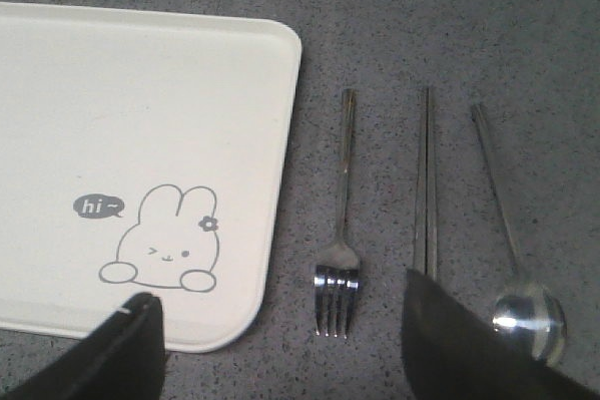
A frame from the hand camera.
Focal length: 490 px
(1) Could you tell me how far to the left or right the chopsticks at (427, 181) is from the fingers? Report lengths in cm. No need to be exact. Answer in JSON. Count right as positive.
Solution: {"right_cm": 9}
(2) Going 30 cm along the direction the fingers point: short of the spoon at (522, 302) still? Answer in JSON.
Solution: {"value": false}
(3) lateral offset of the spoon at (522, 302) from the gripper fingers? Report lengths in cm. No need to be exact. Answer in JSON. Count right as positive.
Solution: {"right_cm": 13}
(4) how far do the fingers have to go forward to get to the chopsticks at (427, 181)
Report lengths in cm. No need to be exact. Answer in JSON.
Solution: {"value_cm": 20}
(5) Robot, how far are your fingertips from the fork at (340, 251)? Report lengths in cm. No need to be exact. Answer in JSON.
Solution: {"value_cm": 17}
